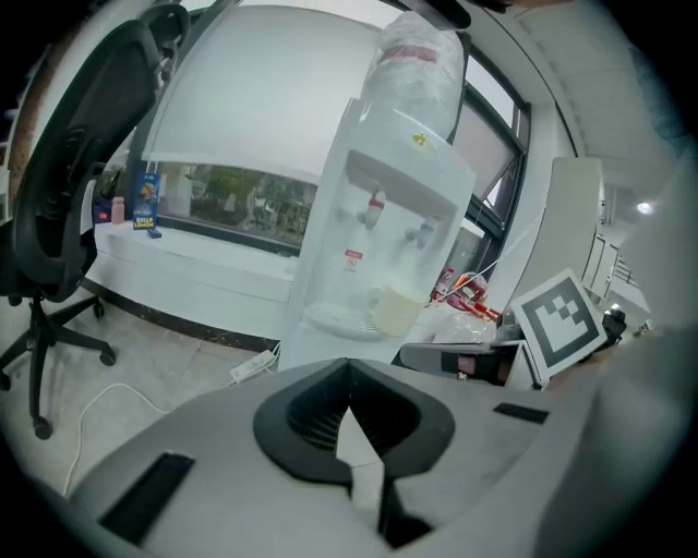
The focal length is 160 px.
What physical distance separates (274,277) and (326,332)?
33.8 centimetres

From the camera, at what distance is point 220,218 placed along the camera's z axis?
74.8 cm

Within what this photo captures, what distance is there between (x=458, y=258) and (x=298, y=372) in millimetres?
1613

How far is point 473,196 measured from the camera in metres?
0.900

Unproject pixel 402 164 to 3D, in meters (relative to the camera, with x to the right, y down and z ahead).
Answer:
(0.091, -0.191, 0.238)

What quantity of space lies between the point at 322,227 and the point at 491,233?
1.510 meters

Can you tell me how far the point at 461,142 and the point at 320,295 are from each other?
1.399m

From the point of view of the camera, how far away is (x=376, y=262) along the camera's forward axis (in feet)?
1.096

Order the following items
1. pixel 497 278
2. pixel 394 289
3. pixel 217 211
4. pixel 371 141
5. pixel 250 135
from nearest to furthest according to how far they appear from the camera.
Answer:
pixel 371 141
pixel 394 289
pixel 250 135
pixel 217 211
pixel 497 278

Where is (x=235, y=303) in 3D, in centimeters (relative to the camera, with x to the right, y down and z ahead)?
(-43.6, 9.9, 55.9)

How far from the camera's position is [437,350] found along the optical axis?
0.444ft

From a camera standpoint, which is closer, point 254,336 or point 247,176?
point 254,336

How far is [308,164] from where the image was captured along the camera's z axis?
0.738 metres

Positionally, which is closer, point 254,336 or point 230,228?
point 254,336

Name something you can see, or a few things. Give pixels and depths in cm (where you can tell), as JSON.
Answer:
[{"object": "power strip", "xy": [252, 368], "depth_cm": 54.3}, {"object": "pale cup", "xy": [394, 310], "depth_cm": 29.6}, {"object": "black office chair", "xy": [65, 217]}, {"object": "water dispenser", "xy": [382, 217]}]

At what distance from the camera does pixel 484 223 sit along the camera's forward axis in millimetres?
1013

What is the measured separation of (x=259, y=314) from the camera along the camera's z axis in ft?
1.961

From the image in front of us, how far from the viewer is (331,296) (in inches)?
13.48
